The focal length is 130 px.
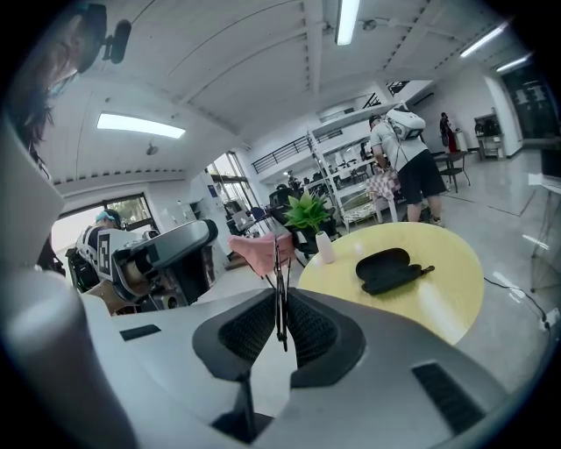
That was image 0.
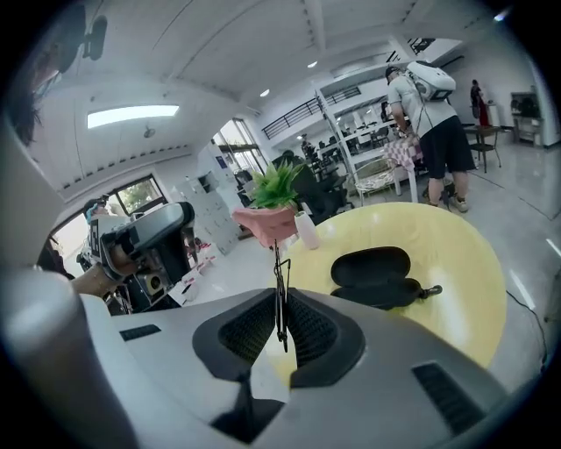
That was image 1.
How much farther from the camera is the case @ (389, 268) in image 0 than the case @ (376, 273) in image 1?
0.08 m
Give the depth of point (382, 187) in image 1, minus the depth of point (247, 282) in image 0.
-1.12 m
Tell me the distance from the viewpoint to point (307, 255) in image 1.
0.42 m
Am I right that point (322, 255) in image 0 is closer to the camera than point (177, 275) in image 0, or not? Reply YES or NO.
NO
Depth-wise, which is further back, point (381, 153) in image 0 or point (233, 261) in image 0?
point (233, 261) in image 0
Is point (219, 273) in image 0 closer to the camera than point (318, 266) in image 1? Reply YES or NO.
NO
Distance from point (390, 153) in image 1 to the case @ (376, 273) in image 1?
1.81 m
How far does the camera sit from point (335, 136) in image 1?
2.05 m
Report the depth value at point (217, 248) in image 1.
2.62 m
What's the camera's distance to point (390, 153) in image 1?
1.24 m
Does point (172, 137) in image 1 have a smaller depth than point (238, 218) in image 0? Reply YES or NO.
YES
